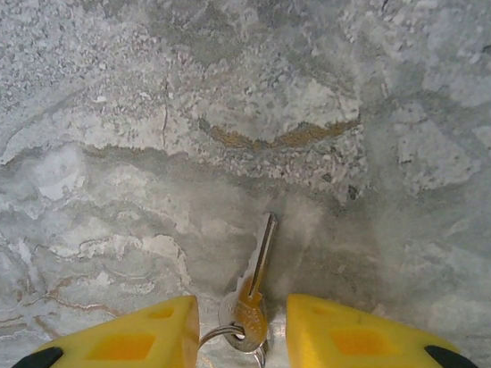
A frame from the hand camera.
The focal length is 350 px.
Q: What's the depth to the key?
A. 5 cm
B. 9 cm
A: B
